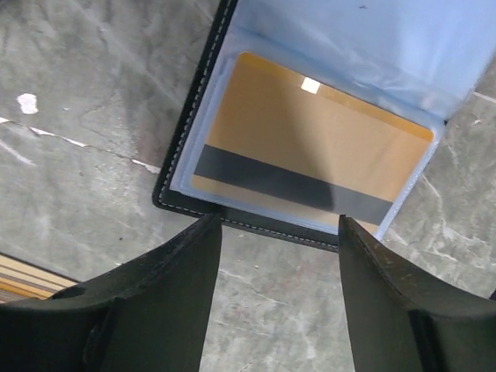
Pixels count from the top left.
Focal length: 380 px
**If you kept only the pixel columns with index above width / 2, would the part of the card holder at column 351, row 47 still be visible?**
Yes

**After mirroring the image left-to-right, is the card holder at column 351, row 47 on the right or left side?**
Left

